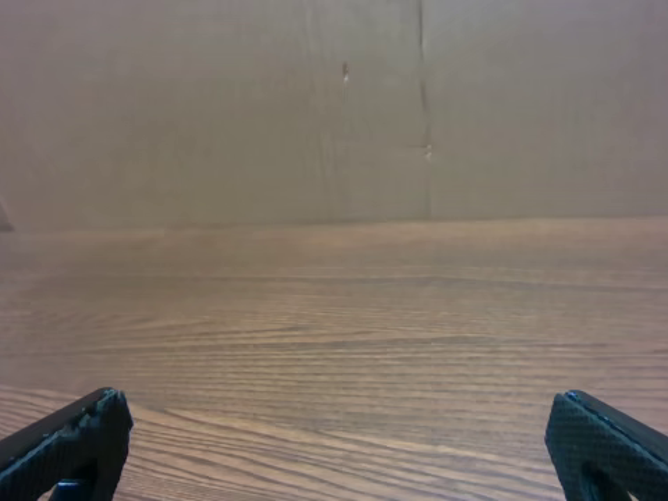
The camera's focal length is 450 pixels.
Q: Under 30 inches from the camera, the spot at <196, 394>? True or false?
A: true
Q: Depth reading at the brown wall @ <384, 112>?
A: 23.1 inches
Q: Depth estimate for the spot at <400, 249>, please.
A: 22.3 inches
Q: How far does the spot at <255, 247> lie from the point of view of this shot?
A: 25.5 inches
